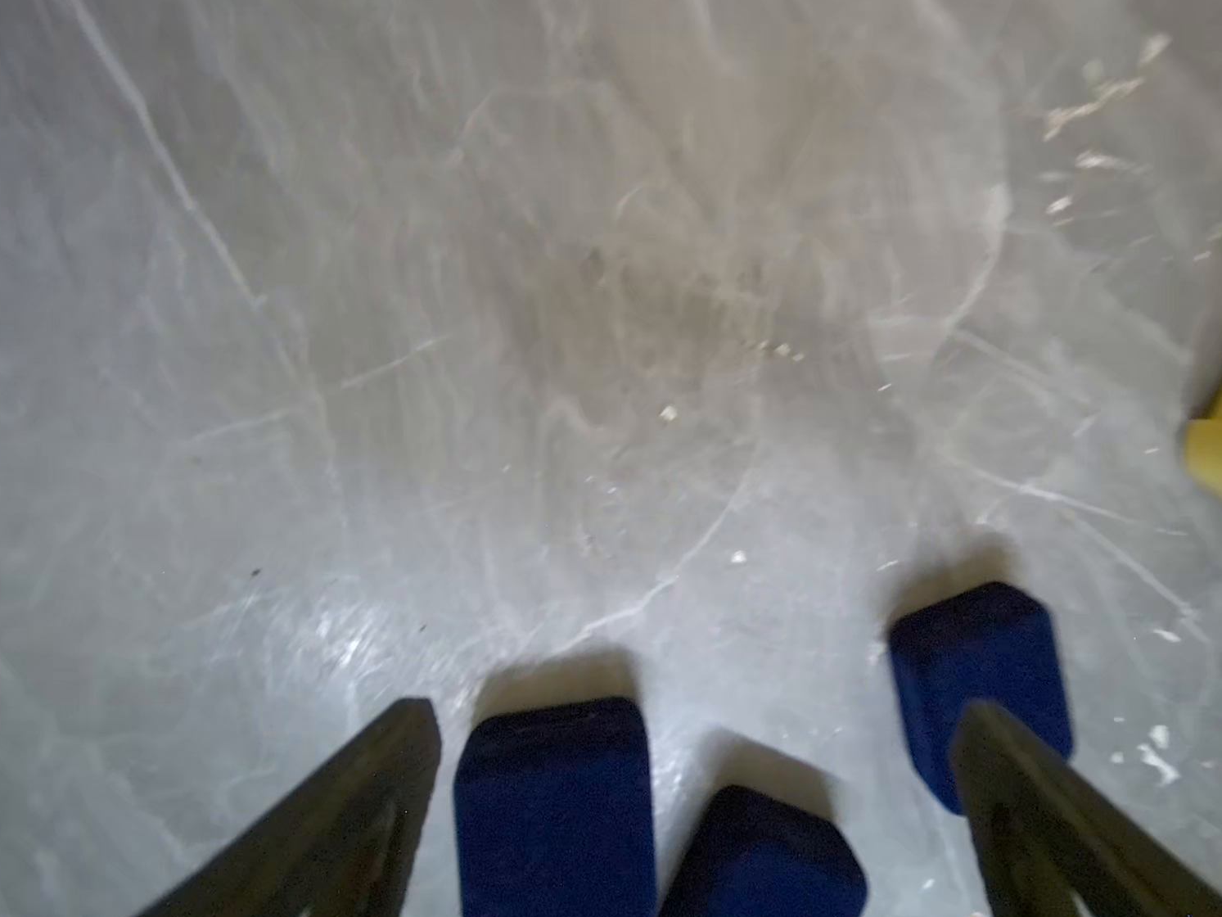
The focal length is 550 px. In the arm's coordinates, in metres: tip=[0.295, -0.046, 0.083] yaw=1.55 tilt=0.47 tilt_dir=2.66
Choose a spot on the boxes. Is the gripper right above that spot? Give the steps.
Boxes: pixel (553, 806)
Going straight down, the gripper lands at: (632, 578)
Gap right in the image ≈ -0.024 m
Gap up in the image ≈ -0.049 m
Image right, in the arm's axes = (cos(yaw), sin(yaw)) = (cos(1.55), sin(1.55)) = (0.021, 1.000)
Image up, in the arm's axes = (-sin(yaw), cos(yaw)) = (-1.000, 0.021)
Move = gap right × image right + gap up × image up = -0.024 × (0.021, 1.000) + (-0.049) × (-1.000, 0.021) = (0.048, -0.025) m
Target = tip + move = (0.295, -0.046) + (0.048, -0.025) = (0.343, -0.071) m
Length of the move = √(0.048² + (-0.025)²) = 0.054 m
Lined up (within 0.02 m)? 0.054 ≥ 0.02, so no
